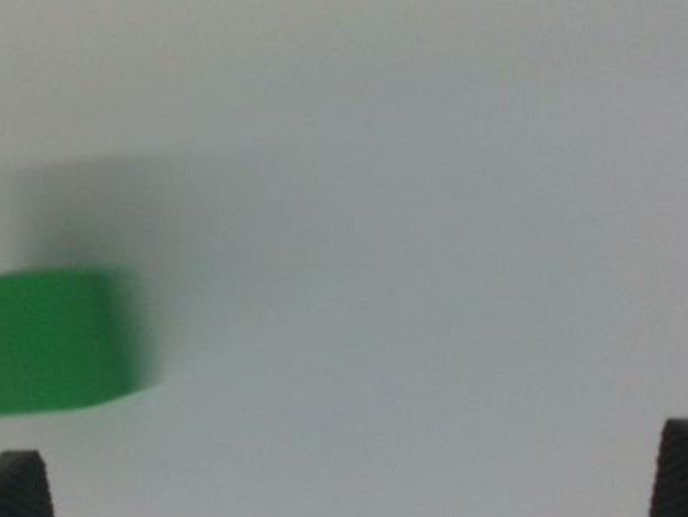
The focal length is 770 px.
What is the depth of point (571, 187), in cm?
27.2
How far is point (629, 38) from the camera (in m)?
0.27
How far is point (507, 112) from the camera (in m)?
0.28
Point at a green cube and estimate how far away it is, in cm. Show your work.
Location: (41, 324)
Edge pixels: (31, 272), (51, 409)
Apparent span = √((51 - 31)² + (409 - 272)²) = 138 px
True span ≈ 4.6 cm
Distance from the camera = focal length × true span / apparent span = 770 × 4.6 / 138 = 25.7 cm
